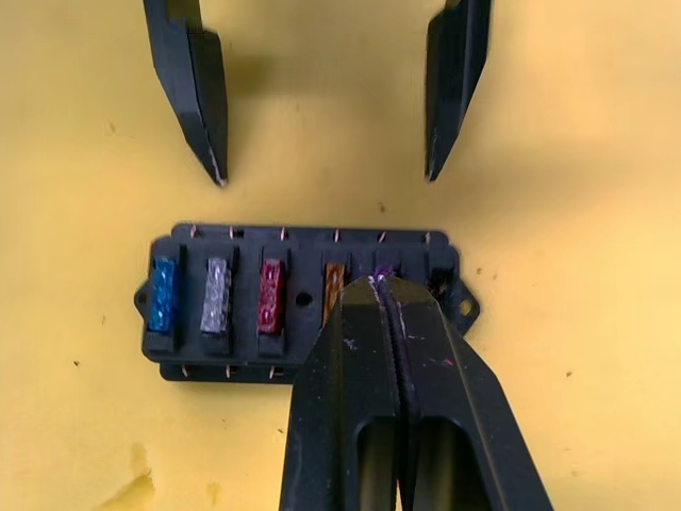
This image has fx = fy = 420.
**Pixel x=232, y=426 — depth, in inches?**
5.4 inches

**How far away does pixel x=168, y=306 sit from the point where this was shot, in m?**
0.114 metres

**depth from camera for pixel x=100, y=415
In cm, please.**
13.3 centimetres

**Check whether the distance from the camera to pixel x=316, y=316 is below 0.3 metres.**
yes

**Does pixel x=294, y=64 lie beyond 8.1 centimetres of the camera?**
yes

